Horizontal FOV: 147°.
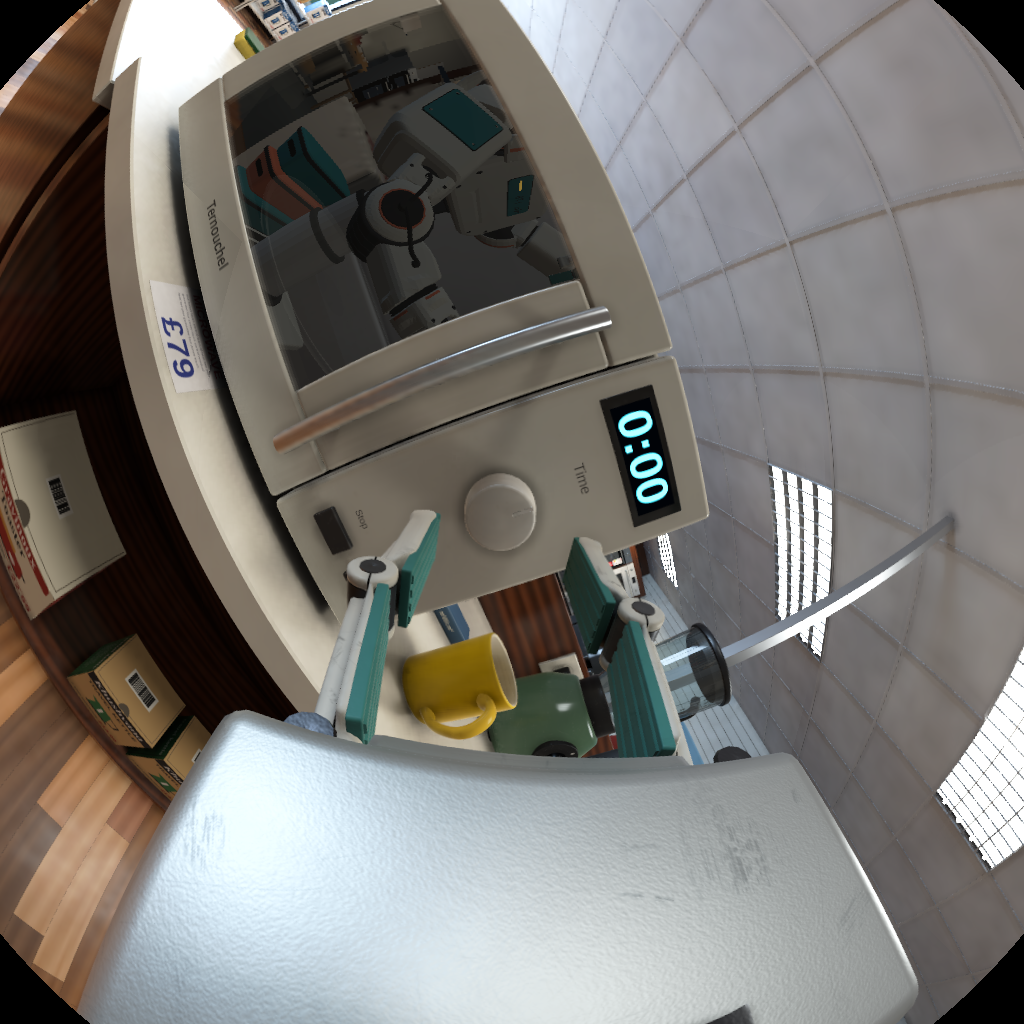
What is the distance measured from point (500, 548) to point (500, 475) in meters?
0.042

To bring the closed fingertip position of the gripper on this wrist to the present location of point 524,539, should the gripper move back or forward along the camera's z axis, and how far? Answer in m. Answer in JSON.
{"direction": "forward", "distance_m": 0.053}

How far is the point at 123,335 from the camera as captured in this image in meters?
0.150

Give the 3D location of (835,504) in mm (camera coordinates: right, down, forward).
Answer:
(1612, -37, 1537)

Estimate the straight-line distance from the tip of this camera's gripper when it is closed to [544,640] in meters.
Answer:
0.696

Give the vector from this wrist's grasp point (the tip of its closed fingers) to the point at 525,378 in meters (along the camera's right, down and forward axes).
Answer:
(0.011, -0.098, 0.046)

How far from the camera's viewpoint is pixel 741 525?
8.925 ft

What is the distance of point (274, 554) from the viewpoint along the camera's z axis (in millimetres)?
240

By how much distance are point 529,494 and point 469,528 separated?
0.039 meters

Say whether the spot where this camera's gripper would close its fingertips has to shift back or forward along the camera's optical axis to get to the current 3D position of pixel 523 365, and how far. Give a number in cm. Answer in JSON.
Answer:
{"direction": "forward", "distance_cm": 4.3}

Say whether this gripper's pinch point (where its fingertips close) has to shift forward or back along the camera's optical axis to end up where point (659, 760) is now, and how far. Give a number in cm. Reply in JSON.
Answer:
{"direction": "back", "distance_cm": 11.5}

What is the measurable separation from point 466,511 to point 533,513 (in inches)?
1.45

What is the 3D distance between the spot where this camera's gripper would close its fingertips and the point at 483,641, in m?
0.215

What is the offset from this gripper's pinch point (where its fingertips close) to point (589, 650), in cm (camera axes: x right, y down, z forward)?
(3.2, 2.8, -3.1)

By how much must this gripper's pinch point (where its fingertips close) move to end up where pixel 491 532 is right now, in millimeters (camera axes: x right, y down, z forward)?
(-8, -12, 51)

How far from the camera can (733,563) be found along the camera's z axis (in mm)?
3058

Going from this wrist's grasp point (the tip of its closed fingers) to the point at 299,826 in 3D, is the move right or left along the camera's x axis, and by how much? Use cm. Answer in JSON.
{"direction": "left", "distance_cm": 2.0}

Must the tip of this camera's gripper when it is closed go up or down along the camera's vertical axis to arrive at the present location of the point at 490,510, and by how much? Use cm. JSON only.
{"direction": "up", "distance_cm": 2.4}

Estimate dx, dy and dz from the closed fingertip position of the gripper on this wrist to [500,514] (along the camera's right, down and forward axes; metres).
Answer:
(-0.003, -0.022, 0.048)

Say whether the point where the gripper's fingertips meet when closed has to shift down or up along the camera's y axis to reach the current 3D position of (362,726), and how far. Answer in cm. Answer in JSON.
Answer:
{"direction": "down", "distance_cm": 2.0}
